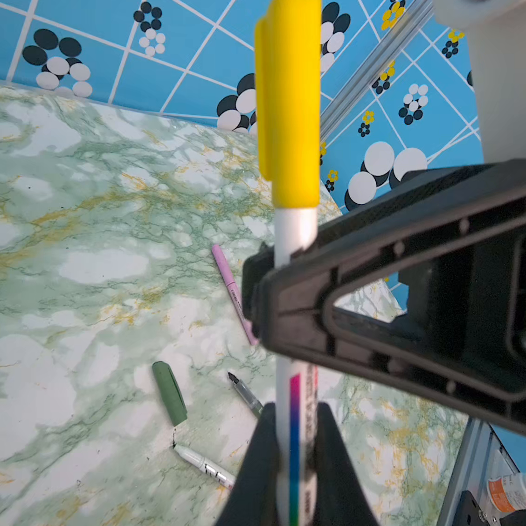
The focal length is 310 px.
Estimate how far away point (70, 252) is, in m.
0.317
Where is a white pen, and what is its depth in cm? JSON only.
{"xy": [205, 466], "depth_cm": 28.5}
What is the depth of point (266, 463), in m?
0.069
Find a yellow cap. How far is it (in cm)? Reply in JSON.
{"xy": [289, 27], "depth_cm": 6.2}
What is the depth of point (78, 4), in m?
0.381
